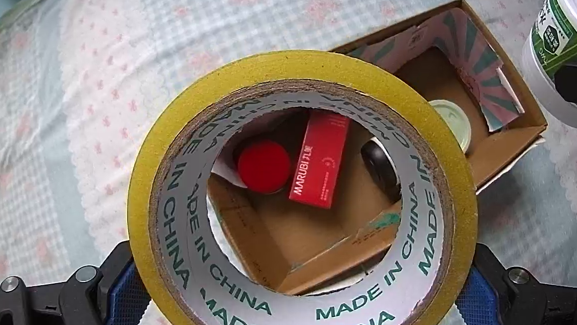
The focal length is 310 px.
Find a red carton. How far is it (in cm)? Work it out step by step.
Location: (327, 128)
Edge pixels: (300, 153), (340, 162)
Span in the image = √((340 − 300)² + (162 − 153)²) = 41 px
True span ≈ 4.0 cm
Distance from the camera = focal length × true span / span in the image = 310 × 4.0 / 41 = 30.2 cm
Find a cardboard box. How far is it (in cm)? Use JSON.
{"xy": [291, 247], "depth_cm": 31.4}
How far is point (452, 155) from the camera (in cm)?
7.4
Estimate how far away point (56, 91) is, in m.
0.377
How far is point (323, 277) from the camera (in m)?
0.219
